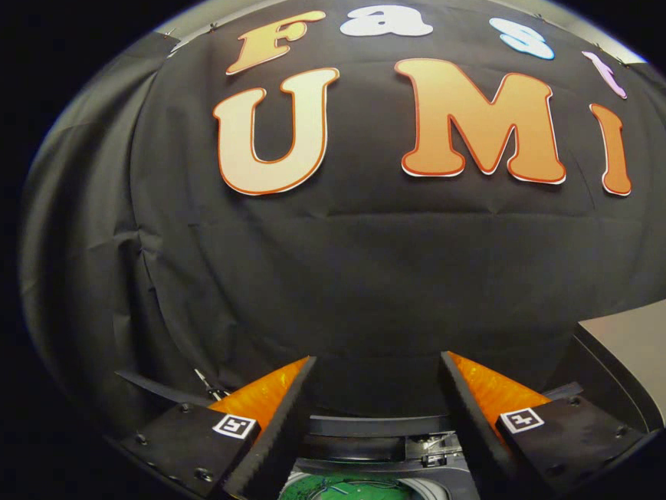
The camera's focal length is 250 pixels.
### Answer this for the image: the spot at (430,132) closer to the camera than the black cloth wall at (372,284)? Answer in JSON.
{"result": true}

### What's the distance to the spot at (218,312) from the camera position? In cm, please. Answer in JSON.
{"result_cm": 67}

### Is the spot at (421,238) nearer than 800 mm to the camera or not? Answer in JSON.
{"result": true}

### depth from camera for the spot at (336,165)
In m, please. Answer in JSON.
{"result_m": 0.46}

